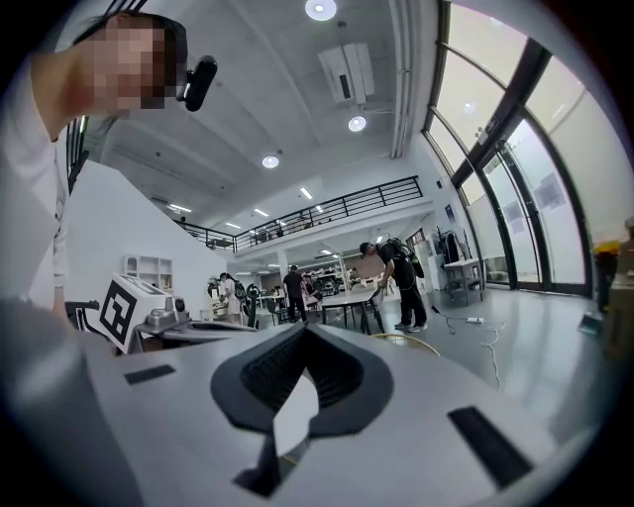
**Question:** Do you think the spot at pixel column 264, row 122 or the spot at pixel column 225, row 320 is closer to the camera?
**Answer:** spot at pixel column 225, row 320

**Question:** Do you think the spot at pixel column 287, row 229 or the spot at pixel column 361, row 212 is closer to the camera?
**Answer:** spot at pixel column 361, row 212

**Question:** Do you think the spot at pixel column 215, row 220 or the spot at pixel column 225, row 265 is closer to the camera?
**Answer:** spot at pixel column 225, row 265

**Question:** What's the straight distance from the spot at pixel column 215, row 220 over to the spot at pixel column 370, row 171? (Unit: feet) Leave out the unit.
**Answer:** 22.0

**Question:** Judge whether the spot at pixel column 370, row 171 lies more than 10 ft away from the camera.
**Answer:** yes

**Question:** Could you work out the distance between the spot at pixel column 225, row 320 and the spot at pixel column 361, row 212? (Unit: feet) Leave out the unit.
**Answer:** 14.4

